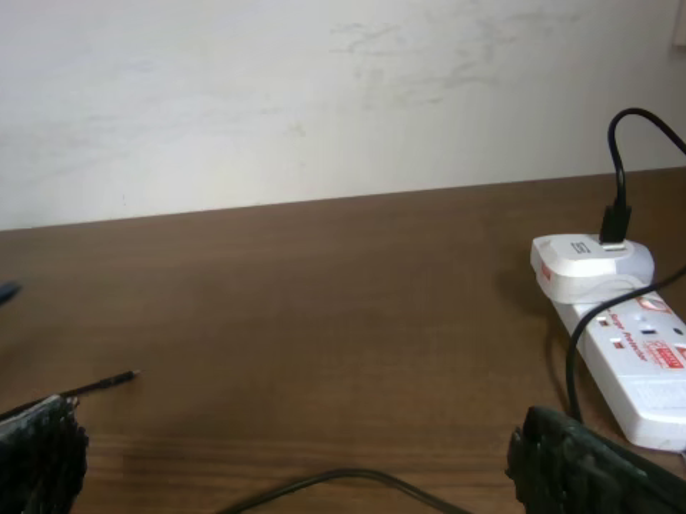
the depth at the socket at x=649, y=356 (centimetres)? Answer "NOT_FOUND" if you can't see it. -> 29.8 centimeters
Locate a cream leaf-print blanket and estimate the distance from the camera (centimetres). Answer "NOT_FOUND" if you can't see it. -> NOT_FOUND
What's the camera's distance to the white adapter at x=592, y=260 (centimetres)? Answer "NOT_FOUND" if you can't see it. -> 33.1 centimeters
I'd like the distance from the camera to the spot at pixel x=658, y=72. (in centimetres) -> 53.5 centimeters
